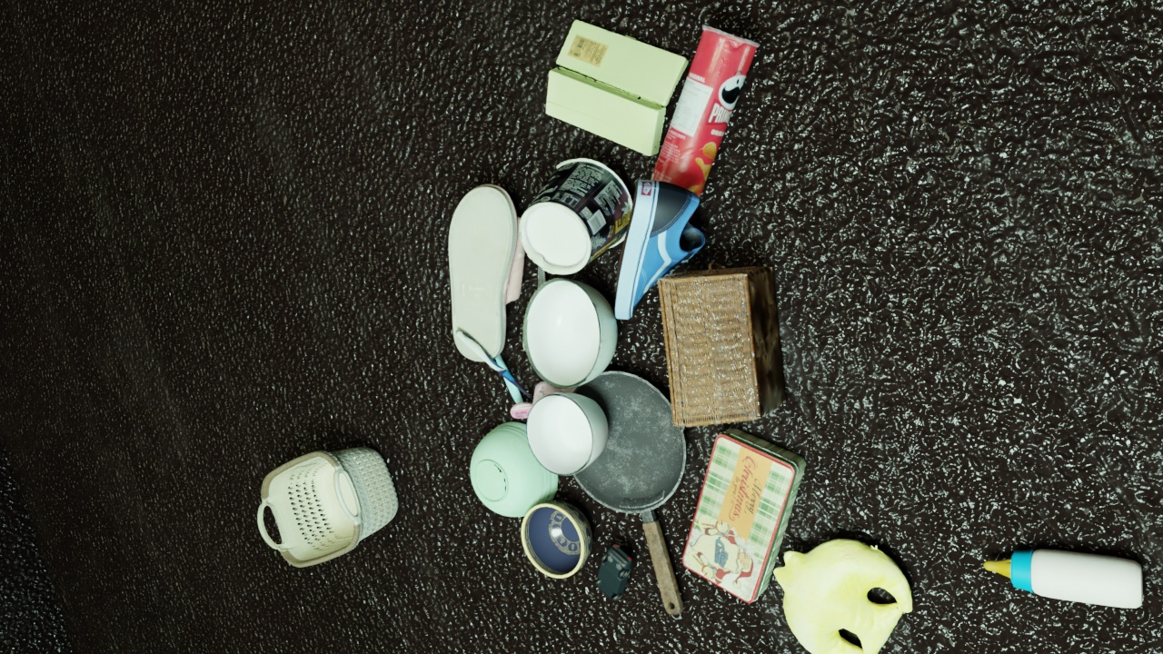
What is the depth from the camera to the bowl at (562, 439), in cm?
116.5
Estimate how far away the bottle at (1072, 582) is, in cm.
88.4
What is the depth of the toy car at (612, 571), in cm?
120.8
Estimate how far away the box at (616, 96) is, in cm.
111.6
